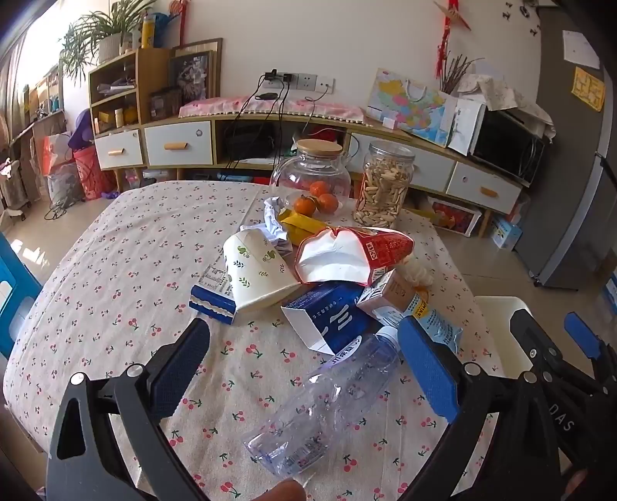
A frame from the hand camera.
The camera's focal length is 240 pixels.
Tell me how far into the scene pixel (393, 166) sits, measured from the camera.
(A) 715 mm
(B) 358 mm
(B) 358 mm

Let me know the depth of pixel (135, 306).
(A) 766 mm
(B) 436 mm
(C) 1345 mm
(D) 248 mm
(D) 248 mm

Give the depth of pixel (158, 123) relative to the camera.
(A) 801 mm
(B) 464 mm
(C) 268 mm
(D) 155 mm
(A) 801 mm

